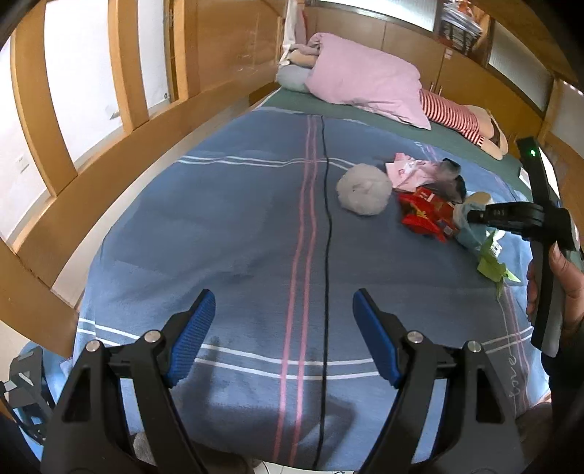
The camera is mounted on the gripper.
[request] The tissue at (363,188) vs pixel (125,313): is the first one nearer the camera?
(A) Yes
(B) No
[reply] (B)
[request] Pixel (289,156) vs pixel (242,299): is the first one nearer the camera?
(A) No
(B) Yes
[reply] (A)
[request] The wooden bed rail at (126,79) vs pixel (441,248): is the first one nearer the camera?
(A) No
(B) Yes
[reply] (B)
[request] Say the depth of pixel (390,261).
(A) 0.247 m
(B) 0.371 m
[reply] (A)
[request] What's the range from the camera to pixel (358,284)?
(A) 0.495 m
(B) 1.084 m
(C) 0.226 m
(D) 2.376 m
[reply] (C)
